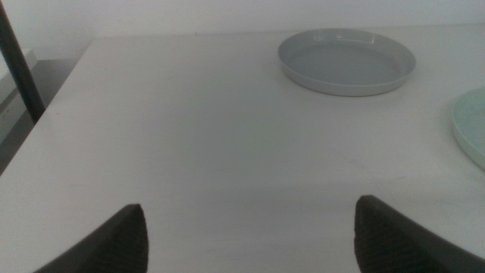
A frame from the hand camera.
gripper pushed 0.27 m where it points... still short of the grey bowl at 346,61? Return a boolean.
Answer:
True
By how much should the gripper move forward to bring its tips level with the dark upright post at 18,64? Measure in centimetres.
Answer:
27.4 cm.
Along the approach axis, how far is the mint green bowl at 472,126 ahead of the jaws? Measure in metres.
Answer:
0.251 m.
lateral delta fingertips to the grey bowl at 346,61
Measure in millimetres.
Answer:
Right 148 mm.
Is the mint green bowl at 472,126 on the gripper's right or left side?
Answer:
Right.
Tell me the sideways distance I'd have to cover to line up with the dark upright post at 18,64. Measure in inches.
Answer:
Left 9.6 in.
